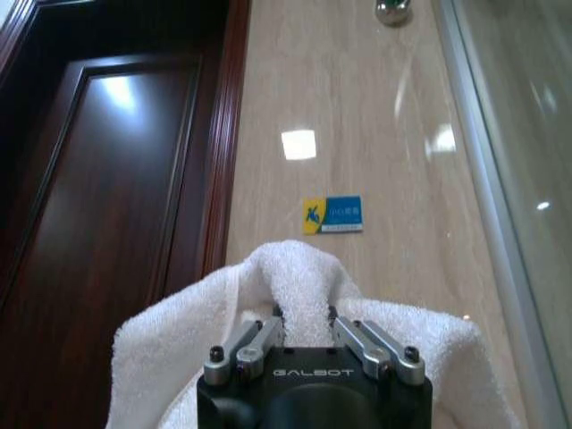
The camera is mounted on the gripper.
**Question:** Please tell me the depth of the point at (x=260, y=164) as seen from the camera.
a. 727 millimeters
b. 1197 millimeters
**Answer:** a

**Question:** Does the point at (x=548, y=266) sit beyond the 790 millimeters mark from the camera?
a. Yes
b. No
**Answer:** b

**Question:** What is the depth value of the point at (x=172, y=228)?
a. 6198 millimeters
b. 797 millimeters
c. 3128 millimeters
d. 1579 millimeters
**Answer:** b

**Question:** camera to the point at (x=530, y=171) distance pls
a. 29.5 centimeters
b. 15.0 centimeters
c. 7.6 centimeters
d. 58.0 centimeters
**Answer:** d

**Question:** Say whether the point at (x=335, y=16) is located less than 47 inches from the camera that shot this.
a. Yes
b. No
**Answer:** a

